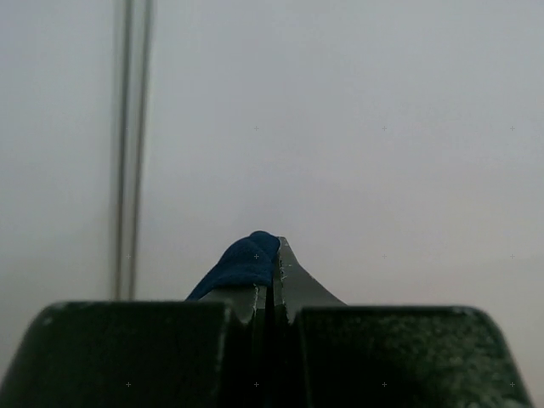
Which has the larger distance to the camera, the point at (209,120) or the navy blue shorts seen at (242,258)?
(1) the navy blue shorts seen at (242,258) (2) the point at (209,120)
(2)
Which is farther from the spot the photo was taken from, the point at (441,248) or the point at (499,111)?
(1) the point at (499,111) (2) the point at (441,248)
(2)
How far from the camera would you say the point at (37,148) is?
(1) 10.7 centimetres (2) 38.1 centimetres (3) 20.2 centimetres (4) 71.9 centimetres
(2)
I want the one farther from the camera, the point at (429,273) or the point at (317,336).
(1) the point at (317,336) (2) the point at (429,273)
(2)
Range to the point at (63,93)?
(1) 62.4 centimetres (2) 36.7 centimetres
(2)
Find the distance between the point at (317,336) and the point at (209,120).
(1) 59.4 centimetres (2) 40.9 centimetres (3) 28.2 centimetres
(2)
